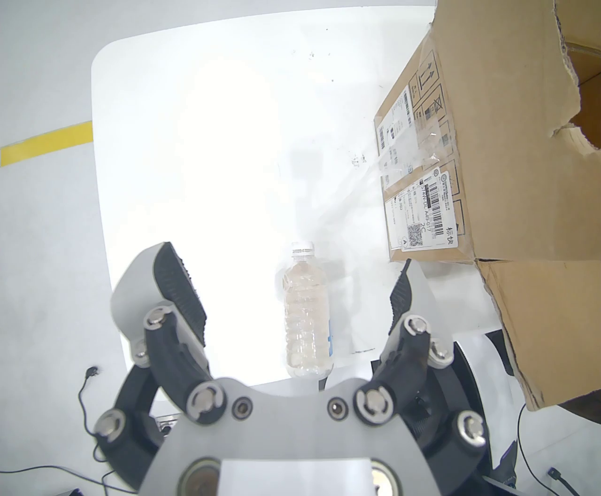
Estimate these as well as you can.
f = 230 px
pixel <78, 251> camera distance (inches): 13.1
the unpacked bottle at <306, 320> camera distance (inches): 11.2
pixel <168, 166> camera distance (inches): 13.4
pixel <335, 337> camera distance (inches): 13.7
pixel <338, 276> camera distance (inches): 13.8
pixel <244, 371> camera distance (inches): 13.3
